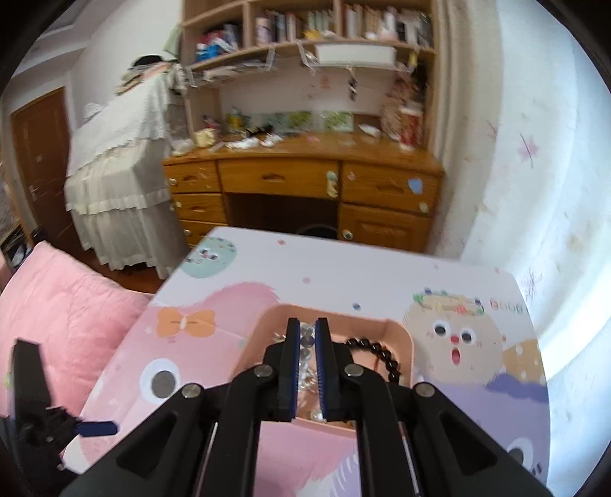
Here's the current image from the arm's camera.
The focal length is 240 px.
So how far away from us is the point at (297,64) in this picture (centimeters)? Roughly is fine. approximately 90 centimeters
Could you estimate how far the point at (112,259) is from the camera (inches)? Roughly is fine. approximately 50 inches
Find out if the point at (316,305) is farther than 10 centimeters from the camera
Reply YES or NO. YES
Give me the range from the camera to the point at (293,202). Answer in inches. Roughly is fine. approximately 45 inches
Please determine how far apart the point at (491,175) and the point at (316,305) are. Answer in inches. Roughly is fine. approximately 17 inches
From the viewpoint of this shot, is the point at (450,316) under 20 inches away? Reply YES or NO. YES
